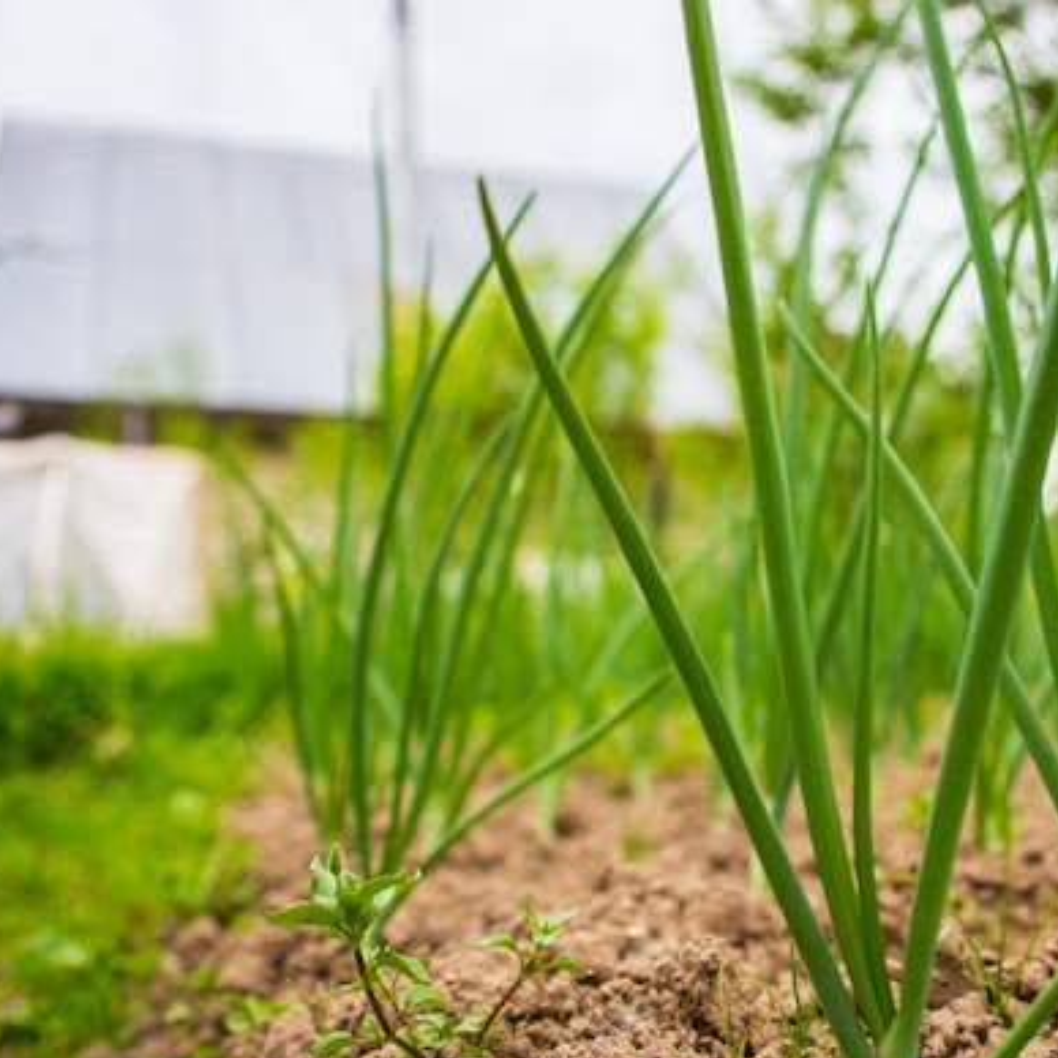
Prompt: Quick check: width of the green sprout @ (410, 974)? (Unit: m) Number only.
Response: 0.066

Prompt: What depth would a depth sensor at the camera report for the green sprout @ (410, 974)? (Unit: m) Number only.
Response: 0.471

